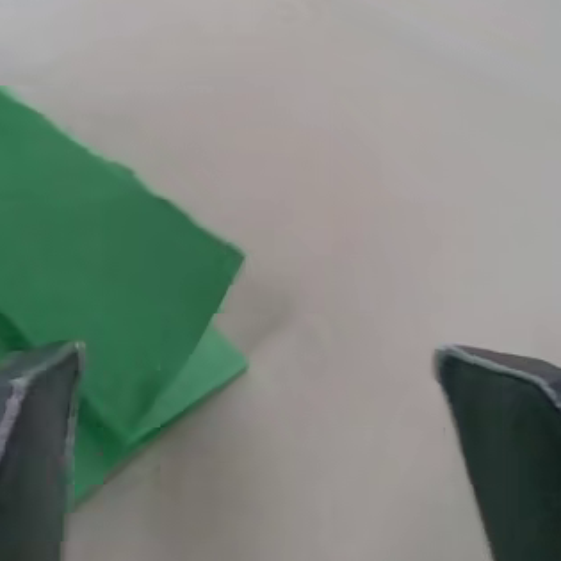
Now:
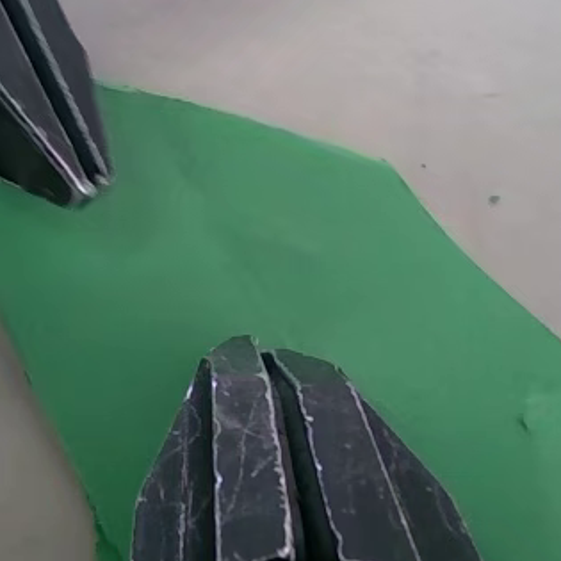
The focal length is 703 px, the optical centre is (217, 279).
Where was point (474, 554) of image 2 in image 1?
on the gripper
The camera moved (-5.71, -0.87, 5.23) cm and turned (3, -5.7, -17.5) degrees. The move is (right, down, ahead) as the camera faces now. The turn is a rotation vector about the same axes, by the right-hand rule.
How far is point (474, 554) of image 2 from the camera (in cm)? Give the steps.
Same point in image 1: it moves with the camera, so can't triangulate
Depth by eye ≈ 6.2 cm
